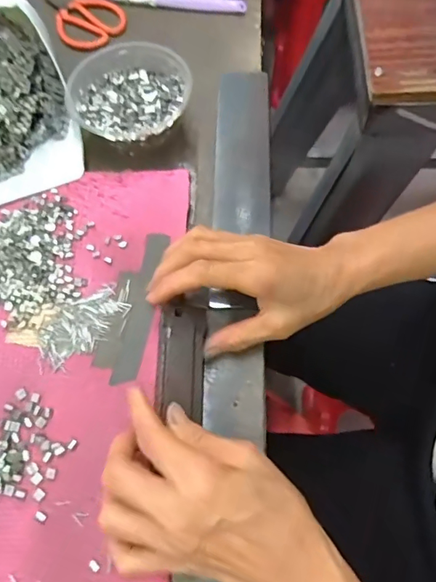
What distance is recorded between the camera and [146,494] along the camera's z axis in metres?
0.27

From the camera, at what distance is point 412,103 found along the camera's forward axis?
51.3cm

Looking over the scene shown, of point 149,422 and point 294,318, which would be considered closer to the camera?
point 149,422

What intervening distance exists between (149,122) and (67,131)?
0.268ft

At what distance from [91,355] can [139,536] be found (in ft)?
0.44

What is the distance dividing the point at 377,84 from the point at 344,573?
1.503ft

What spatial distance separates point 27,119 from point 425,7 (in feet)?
1.52

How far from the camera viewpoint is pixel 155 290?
1.090 feet

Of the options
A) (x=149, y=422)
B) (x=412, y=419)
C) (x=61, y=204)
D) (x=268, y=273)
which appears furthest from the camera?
(x=412, y=419)

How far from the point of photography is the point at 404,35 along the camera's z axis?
1.743 ft

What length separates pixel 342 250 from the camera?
1.158 ft

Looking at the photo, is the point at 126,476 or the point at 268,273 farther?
the point at 268,273

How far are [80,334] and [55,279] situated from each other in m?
0.05

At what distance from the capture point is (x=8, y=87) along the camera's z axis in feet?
1.37

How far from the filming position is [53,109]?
434 millimetres

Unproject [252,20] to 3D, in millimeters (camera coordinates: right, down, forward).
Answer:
(36, -288, 501)

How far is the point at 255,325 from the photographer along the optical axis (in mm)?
341

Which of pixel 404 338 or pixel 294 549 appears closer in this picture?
pixel 294 549

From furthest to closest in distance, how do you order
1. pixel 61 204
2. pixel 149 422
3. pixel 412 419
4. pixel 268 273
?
pixel 412 419
pixel 61 204
pixel 268 273
pixel 149 422

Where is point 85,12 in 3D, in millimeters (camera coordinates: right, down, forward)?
(-145, -305, 515)

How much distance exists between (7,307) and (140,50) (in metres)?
0.26

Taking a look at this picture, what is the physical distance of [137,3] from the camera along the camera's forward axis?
1.702 feet

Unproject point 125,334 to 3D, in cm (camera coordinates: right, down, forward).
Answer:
(-7.0, 3.3, 36.1)
